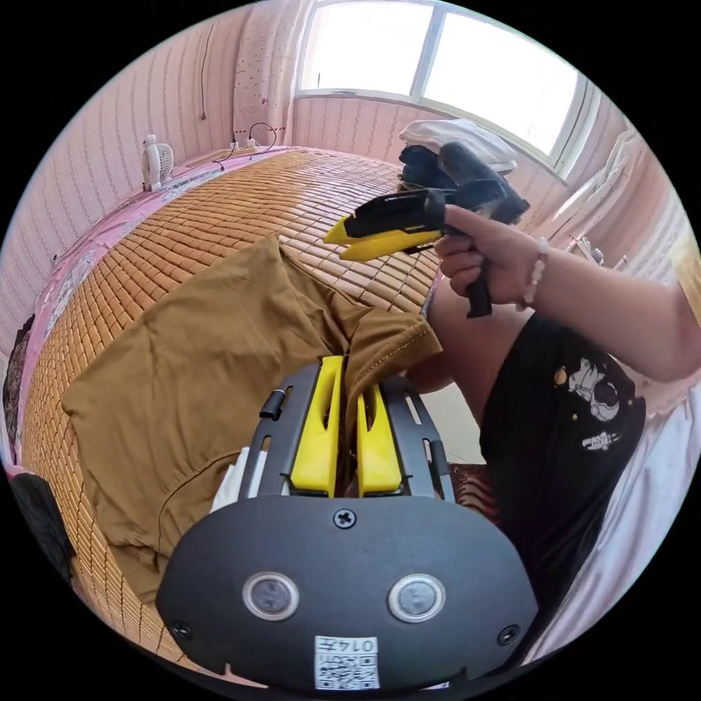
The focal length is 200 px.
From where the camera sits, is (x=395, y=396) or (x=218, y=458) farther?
(x=218, y=458)

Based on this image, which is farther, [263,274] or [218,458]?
[263,274]

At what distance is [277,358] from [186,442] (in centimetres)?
12.8

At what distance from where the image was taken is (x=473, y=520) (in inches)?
1.65

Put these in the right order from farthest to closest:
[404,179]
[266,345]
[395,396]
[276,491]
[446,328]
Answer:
1. [404,179]
2. [446,328]
3. [266,345]
4. [395,396]
5. [276,491]

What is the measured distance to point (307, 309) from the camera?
9.05 inches

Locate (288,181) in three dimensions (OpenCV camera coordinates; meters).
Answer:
(-0.192, -0.512, 0.452)

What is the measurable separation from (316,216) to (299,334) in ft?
0.957

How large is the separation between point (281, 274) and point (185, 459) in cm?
23.7

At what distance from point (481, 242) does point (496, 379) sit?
0.478 feet

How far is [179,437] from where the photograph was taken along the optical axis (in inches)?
5.83

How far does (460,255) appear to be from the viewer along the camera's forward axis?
0.160 metres

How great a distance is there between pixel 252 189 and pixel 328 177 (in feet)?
0.767

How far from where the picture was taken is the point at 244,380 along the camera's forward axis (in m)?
0.187

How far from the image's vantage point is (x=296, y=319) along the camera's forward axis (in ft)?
0.703

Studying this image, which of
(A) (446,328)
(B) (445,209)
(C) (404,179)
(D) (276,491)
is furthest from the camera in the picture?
(C) (404,179)

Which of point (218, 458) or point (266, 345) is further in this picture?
point (266, 345)

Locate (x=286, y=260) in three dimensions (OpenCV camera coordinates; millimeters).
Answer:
(-95, -135, 261)

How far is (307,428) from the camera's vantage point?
77 mm

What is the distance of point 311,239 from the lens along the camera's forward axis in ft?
1.016

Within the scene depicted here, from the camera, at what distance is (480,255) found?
15.3 centimetres

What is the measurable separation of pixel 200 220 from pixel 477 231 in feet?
1.770

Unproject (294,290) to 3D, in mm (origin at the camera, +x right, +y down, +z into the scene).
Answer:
(-74, -82, 240)
